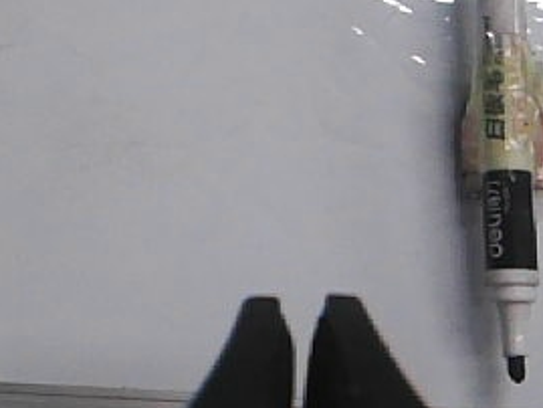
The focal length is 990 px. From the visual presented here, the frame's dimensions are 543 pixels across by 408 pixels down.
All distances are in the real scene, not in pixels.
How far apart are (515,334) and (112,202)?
12.5 centimetres

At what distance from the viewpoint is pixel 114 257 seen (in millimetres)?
303

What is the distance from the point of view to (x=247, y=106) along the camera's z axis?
315mm

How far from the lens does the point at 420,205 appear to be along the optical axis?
0.31 m

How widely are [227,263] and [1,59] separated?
0.323 feet

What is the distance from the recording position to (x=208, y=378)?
9.5cm

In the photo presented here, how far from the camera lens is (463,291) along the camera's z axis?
301 mm

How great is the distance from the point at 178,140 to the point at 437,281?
9.0 cm

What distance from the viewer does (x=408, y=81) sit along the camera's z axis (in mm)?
317

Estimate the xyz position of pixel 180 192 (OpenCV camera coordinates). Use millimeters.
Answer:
(-28, -4, 308)

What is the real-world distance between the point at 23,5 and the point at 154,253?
9.4cm

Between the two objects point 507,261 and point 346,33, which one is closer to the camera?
point 507,261

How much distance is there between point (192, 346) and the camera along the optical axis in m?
0.30

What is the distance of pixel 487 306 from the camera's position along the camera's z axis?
300 millimetres

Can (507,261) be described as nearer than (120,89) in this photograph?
Yes

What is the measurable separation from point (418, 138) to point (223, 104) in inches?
2.48

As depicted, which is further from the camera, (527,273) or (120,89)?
(120,89)

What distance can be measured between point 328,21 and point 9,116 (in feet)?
0.35

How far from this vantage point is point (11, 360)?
0.972ft

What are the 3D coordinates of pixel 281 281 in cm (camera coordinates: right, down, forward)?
(0.3, 2.3, 30.1)

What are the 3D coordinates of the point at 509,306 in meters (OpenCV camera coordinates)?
(0.066, 0.028, 0.281)
